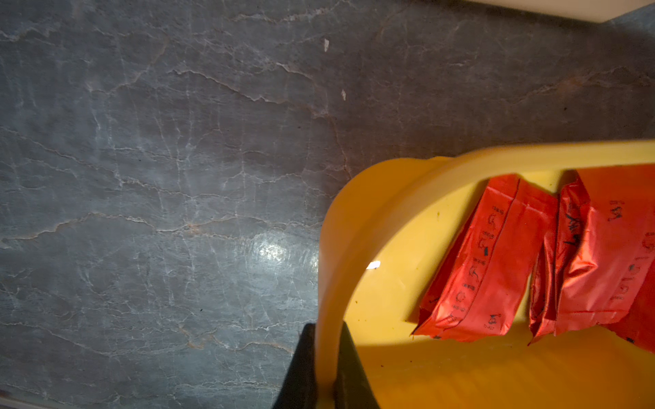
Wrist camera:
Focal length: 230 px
* **sensor-to-point at (554, 291) distance (centimeters):** 15
* **the point at (266, 205) observed depth (centimeters):** 16
* **spatial distance the point at (157, 207) to the point at (506, 212) (centimeters):** 23
* **viewer distance to the point at (329, 137) (centimeters):** 15
* **depth at the point at (309, 222) (centimeters):** 17
* **camera range to the point at (157, 207) (centimeters):** 16
* **viewer distance to the point at (419, 109) (centimeters):** 15
* **point-to-point distance the point at (329, 137)–the point at (554, 291) (centimeters):** 17
